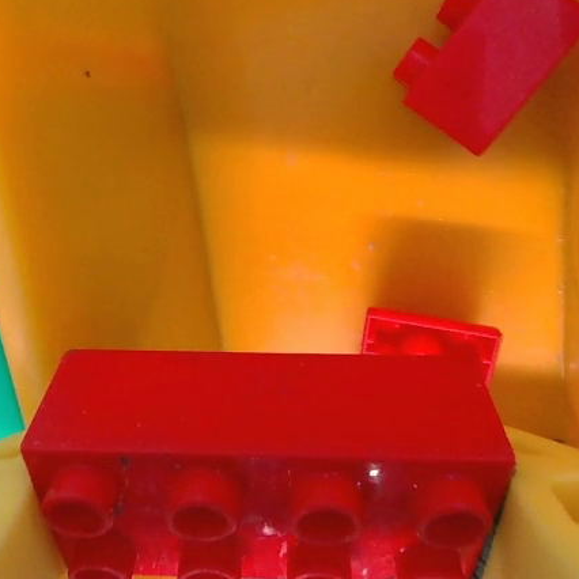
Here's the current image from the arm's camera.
How much up-down offset separates the long red brick at pixel [265, 450] from the TCP's approach line in the tool frame? Roughly is fine.

22 millimeters up relative to the gripper axis.

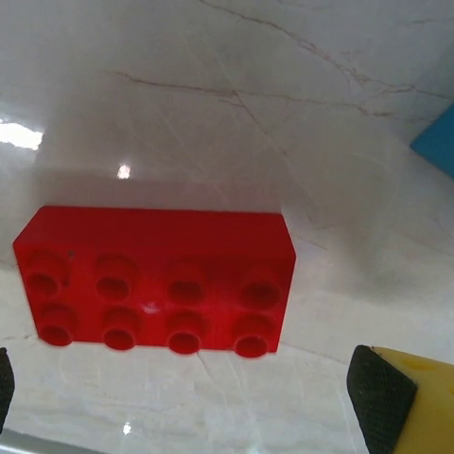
How much up-down offset separates the loose red lego at pixel [154, 278] from the TCP's approach line in the tool frame? Roughly is fine.

25 millimeters up relative to the gripper axis.

